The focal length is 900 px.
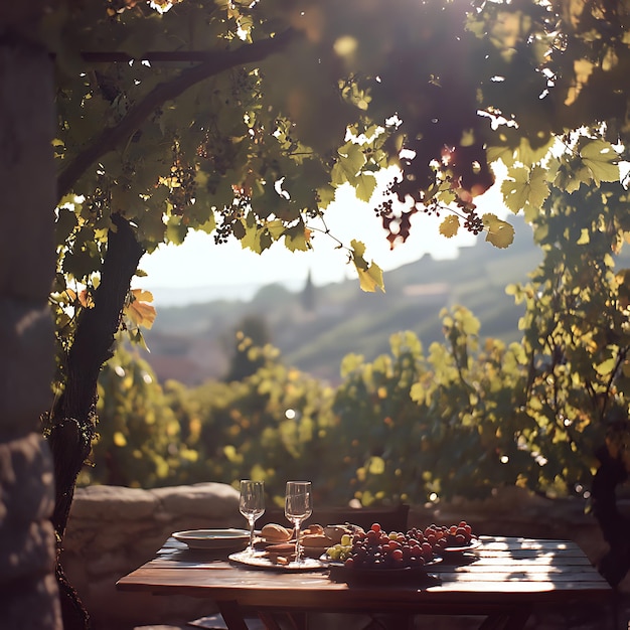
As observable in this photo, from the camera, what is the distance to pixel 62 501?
2.55 m

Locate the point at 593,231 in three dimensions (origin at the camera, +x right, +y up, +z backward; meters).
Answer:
(1.34, 0.40, -4.32)

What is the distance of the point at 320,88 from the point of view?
5.70 feet

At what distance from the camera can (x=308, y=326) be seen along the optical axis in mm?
76125

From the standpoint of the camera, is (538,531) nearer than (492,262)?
Yes

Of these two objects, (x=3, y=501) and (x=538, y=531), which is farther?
(x=538, y=531)

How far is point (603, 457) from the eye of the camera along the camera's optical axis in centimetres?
415

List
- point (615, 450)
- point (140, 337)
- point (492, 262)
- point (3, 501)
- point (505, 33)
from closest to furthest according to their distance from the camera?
point (3, 501) → point (505, 33) → point (140, 337) → point (615, 450) → point (492, 262)

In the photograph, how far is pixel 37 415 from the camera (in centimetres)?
142

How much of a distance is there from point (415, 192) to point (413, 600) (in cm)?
99

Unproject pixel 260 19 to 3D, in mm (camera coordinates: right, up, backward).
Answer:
(-136, 732, -2227)

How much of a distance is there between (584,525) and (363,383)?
6.79 ft

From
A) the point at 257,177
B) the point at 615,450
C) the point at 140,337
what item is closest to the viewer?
the point at 257,177

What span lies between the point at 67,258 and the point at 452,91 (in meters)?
1.32

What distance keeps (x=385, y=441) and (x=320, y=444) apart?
1070 mm

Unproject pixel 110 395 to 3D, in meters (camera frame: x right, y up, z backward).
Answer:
(-1.48, -0.58, -6.50)

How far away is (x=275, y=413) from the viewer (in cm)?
852

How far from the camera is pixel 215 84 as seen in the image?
2148 millimetres

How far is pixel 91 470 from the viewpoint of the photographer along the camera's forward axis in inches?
275

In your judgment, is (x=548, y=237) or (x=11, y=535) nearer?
(x=11, y=535)

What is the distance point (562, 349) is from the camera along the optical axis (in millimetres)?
4434

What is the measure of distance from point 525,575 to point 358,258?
3.14 feet

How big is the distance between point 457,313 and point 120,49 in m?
3.50
